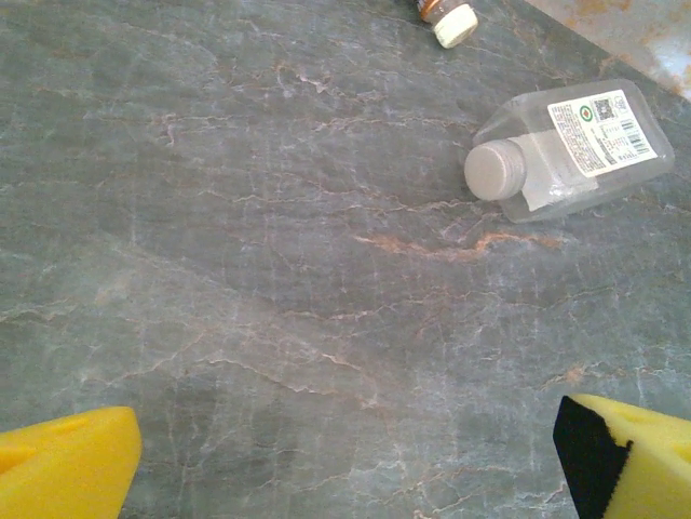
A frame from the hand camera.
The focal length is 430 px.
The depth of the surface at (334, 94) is three hundred six millimetres.
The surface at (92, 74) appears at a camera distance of two hundred fifty-four millimetres.
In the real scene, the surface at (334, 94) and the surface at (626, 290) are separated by two hundred seventy-nine millimetres, point to point.
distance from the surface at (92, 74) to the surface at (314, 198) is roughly one hundred fifty-three millimetres
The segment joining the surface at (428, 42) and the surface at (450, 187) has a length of one hundred thirty-four millimetres.
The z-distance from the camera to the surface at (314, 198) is two hundred seventy-six millimetres.
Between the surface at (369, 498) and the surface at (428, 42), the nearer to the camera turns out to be the surface at (369, 498).
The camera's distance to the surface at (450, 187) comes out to three hundred fifteen millimetres.
